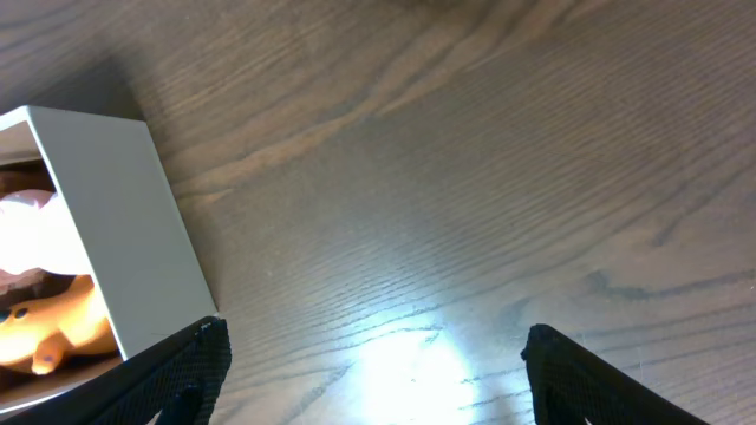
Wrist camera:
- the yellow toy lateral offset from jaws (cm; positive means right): -24.8
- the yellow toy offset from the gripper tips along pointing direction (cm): 15.7
